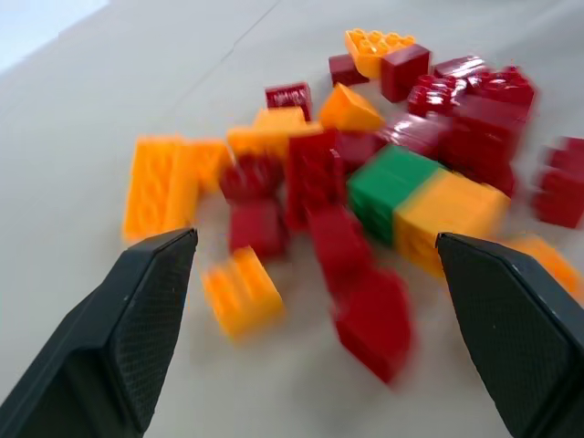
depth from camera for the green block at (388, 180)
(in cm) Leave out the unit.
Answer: 17.1
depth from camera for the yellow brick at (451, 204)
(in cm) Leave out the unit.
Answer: 15.3
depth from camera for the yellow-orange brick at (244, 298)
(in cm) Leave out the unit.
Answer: 15.6
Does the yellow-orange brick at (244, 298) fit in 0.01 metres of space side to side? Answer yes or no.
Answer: no
